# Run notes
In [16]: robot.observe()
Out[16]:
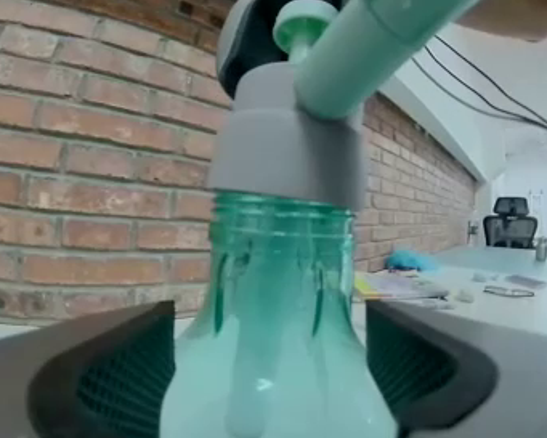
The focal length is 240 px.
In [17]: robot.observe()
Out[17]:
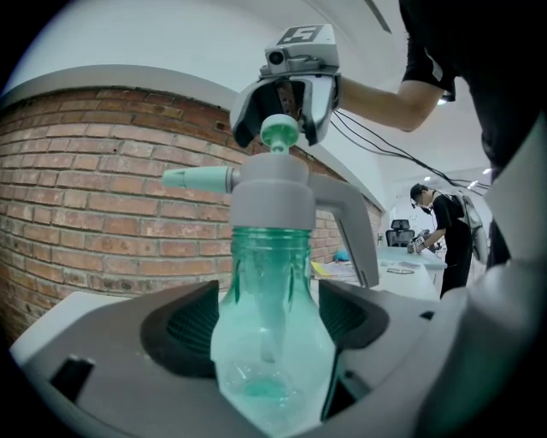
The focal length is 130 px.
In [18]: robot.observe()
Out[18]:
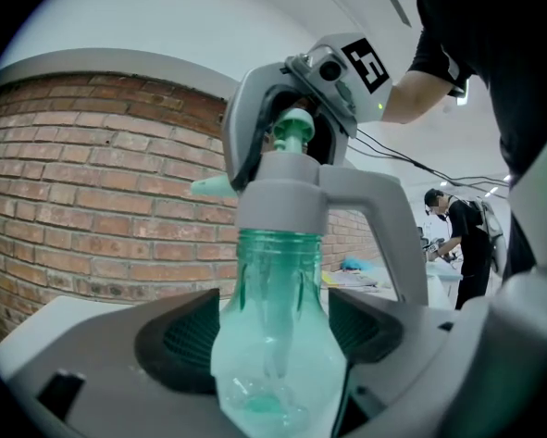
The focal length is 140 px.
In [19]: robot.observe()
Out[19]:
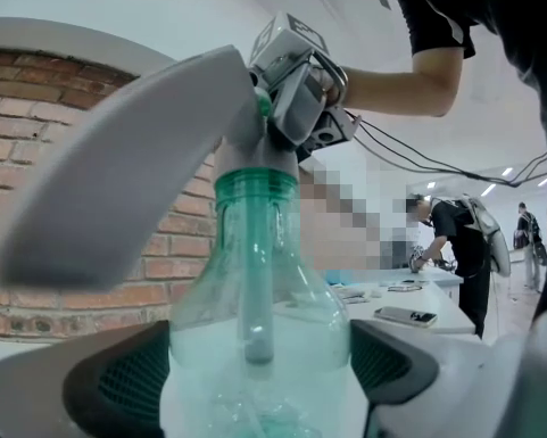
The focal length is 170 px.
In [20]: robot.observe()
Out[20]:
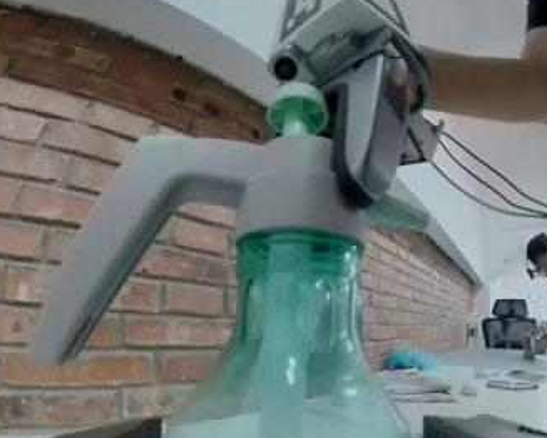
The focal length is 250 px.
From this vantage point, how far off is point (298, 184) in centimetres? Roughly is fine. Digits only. 11
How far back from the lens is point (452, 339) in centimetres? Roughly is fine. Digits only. 145
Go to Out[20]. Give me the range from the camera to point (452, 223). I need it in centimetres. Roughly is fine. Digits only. 127
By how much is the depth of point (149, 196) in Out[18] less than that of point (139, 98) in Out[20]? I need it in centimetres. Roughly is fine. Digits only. 17
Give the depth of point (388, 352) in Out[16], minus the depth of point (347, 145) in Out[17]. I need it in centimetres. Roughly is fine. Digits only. -79
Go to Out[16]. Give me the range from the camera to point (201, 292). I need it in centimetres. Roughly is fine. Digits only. 47
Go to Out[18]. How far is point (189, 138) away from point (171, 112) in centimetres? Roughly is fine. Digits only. 12
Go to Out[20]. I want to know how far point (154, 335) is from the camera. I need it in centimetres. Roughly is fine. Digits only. 37
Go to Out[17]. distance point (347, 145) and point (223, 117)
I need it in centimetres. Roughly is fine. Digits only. 93
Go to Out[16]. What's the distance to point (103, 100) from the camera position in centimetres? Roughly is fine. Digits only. 33
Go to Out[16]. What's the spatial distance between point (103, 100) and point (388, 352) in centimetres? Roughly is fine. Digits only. 48
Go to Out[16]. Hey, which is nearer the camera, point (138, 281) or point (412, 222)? point (138, 281)
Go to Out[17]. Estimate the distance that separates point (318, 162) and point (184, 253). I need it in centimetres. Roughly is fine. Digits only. 92
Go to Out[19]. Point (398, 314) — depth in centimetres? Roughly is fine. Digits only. 34
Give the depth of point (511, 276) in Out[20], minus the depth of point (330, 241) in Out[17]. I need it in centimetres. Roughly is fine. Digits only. 168
